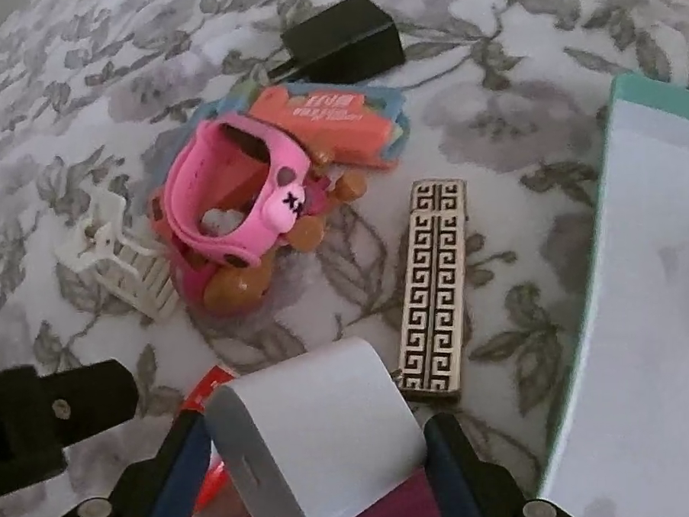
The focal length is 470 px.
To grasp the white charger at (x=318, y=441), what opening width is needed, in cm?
The breadth of the white charger at (x=318, y=441) is about 4.6 cm.
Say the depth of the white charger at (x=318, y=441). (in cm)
The camera is separated from the white charger at (x=318, y=441) by 9.8 cm.
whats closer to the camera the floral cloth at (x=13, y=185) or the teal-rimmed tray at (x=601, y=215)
Depth-wise, of the floral cloth at (x=13, y=185) and the teal-rimmed tray at (x=601, y=215), the nearer is the teal-rimmed tray.
